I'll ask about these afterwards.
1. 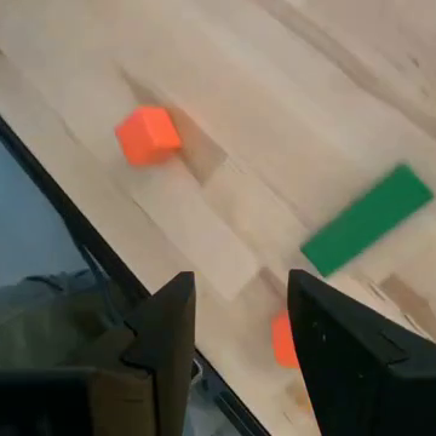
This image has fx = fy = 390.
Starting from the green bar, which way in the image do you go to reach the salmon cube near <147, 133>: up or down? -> up
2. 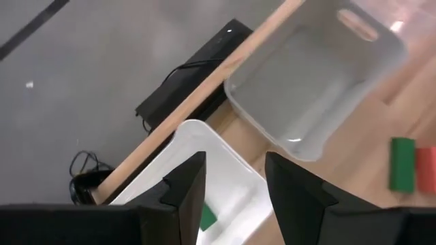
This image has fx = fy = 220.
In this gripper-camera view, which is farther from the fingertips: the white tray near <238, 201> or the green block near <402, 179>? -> green block
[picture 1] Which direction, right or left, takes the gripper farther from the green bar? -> left
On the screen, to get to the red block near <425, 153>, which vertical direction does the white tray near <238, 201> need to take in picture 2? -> up
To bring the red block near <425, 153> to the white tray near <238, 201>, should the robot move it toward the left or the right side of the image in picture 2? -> left
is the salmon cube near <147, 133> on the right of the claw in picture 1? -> No.
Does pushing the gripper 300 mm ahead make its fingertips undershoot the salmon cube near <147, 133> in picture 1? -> No.
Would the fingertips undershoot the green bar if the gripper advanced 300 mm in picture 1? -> No.
